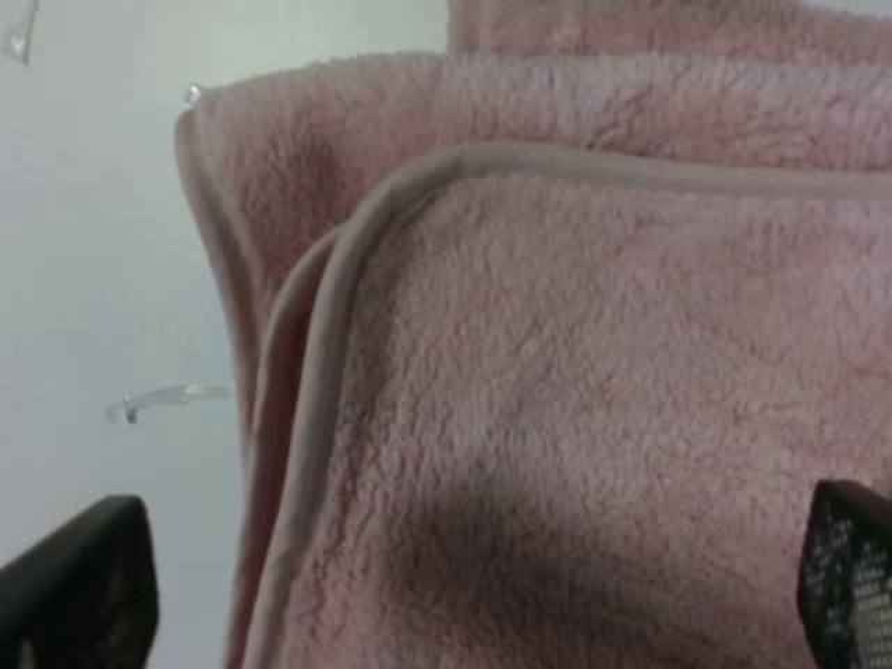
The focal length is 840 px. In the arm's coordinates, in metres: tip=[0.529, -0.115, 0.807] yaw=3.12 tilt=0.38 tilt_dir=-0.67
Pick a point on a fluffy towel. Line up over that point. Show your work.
Fluffy towel: pixel (593, 370)
Spot straight below the gripper: (540, 458)
Error right in the picture ≈ 0.009 m
Error up in the picture ≈ 0.017 m
Picture right, in the arm's axes = (cos(yaw), sin(yaw)) = (cos(3.12), sin(3.12)) = (-1.000, 0.022)
Picture up, in the arm's axes = (-sin(yaw), cos(yaw)) = (-0.022, -1.000)
Move = error right · picture right + error up · picture up = 0.009 · (-1.000, 0.022) + 0.017 · (-0.022, -1.000) = (-0.009, -0.017) m
Goal = tip + move = (0.529, -0.115) + (-0.009, -0.017) = (0.520, -0.132) m
Distance to move = √((-0.009)² + (-0.017)²) = 0.019 m
Lined up before moving (within 0.02 m)? 0.019 < 0.02, so yes
